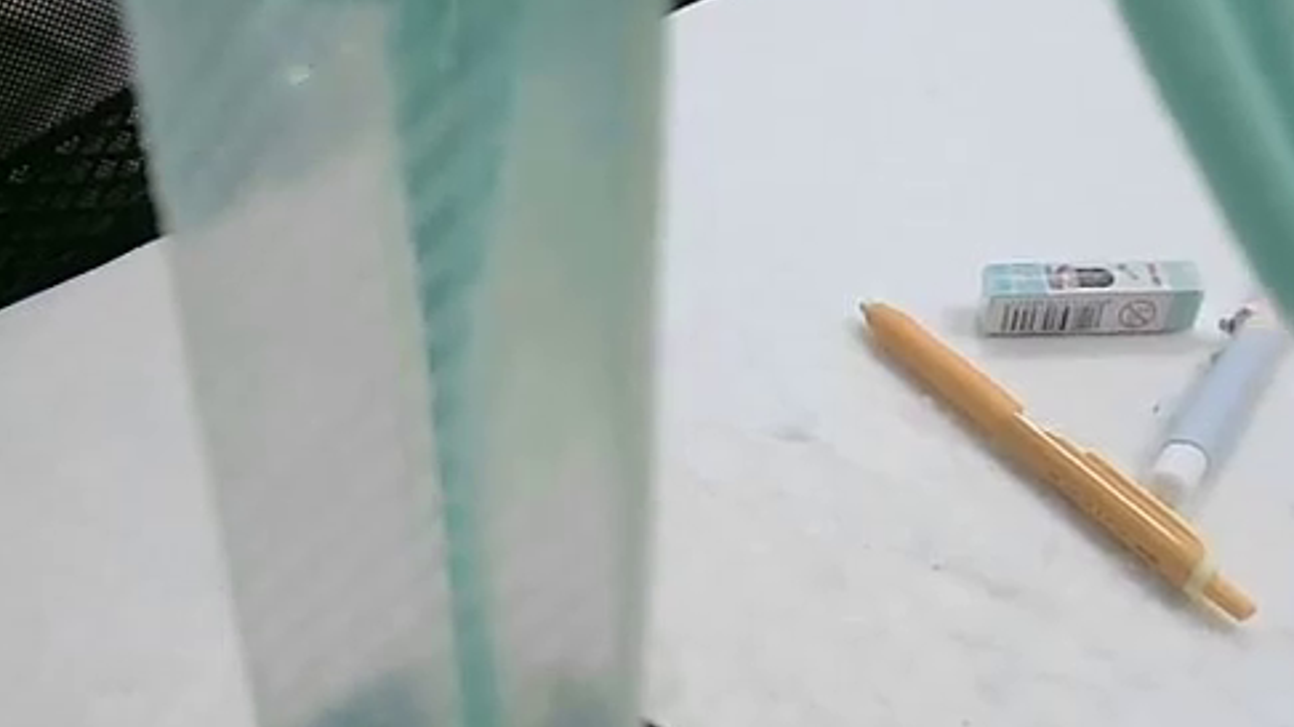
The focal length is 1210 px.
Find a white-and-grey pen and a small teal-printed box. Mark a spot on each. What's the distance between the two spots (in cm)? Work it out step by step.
White-and-grey pen: pixel (1215, 414), depth: about 28.1 cm
Small teal-printed box: pixel (1090, 299), depth: about 30.1 cm
Difference in the image plane: about 3.5 cm
Depth difference = 30.1 - 28.1 = 2.0 cm
Straight-line distance = sqrt(difference in the image plane^2 + depth difference^2) = sqrt(3.5^2 + 2.0^2) = 4.0 cm
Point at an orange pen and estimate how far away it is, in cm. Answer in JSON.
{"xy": [1058, 462], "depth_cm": 27.5}
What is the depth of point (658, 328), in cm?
32.3
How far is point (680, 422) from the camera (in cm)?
30.2
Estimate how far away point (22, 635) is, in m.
0.282
